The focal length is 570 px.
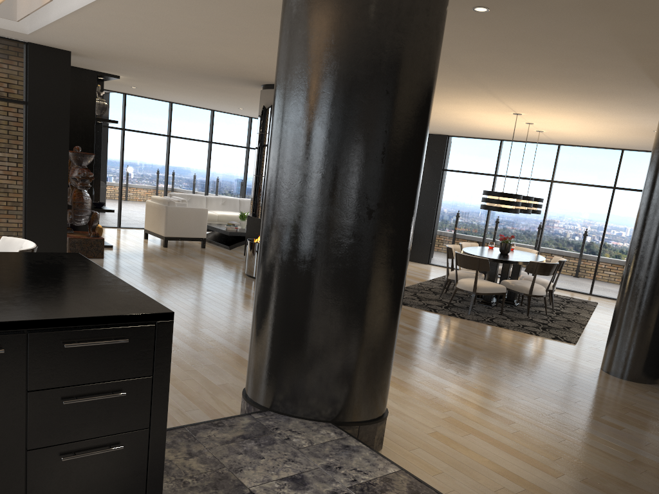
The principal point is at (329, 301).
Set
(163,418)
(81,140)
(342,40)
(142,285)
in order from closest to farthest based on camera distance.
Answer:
(163,418)
(342,40)
(142,285)
(81,140)

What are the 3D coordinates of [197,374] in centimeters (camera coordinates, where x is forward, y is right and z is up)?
(438, -101, -56)

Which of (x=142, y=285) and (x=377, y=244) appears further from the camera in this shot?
(x=142, y=285)

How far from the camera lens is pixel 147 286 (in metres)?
7.06

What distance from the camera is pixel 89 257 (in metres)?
8.36

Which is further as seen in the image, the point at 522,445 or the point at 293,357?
the point at 522,445

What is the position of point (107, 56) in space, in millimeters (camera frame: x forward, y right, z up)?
(7189, -2813, 3103)

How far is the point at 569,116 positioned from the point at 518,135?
298 centimetres

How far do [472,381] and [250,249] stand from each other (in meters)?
4.43

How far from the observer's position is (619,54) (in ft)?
13.8

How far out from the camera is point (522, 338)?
22.3 ft

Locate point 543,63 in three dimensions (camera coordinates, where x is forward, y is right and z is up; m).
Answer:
(4.75, 1.79, 1.99)

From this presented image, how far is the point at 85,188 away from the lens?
822cm

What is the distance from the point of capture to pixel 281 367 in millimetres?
3269

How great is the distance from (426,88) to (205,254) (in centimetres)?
756

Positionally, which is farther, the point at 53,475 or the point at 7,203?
the point at 7,203

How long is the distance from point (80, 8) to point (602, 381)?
5.82 metres

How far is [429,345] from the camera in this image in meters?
5.98

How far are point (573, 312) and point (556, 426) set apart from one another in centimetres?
503

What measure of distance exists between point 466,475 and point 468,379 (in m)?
1.79

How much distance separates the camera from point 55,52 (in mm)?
7056

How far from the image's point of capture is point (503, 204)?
25.3 ft

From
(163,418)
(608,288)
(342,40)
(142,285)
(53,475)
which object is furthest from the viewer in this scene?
(608,288)
